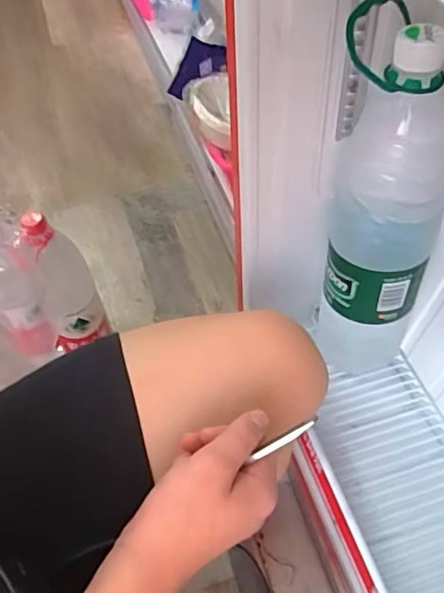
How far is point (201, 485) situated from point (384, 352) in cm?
32.7

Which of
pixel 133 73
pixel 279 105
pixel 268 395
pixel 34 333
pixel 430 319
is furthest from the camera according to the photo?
pixel 133 73

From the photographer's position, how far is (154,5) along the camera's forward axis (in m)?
1.340

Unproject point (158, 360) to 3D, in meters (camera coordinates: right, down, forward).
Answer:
(-0.049, 0.049, 0.400)

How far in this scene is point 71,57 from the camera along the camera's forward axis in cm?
158.8

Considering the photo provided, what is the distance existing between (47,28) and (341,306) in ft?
5.326

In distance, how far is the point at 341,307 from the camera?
480 millimetres

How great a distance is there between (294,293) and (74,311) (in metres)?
0.343

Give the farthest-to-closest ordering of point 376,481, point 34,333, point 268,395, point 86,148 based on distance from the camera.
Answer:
point 86,148
point 34,333
point 376,481
point 268,395

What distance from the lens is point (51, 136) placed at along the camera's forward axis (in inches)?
51.08

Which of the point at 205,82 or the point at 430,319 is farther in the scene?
the point at 205,82

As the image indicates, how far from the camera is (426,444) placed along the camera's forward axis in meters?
0.500

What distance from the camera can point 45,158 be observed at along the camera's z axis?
123.5 centimetres

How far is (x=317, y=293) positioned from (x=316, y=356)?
169 mm

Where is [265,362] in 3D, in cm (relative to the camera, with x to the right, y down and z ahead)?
(3.3, 5.0, 39.5)

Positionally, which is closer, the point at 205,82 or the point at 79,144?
the point at 205,82

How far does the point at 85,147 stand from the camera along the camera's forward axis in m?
1.256

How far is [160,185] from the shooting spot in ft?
3.878

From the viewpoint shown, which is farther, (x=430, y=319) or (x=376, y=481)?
(x=430, y=319)

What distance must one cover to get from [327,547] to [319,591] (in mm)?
45

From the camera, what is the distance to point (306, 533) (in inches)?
20.63

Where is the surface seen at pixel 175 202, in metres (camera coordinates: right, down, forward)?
(-0.098, -0.198, 1.137)

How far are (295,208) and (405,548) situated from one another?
0.324 meters
